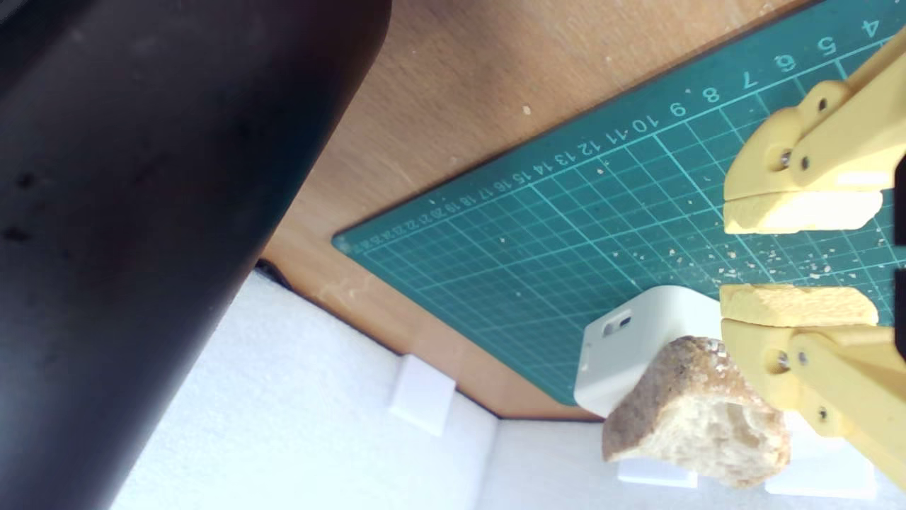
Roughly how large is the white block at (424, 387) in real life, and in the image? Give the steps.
Physical size ≈ 6.5 cm
Edge pixels: (414, 423), (430, 366)
Size in pixels = √((430 - 414)² + (423 - 366)²) = 59 px
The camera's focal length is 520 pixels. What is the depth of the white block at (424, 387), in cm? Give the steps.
Depth = focal length · physical size / size in pixels = 520 · 6.5 / 59 = 57.3 cm
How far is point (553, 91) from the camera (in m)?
0.243
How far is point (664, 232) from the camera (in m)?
0.294
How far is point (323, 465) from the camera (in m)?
0.506
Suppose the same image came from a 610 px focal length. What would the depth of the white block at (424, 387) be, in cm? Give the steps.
Depth = focal length · physical size / size in pixels = 610 · 6.5 / 59 = 67.2 cm
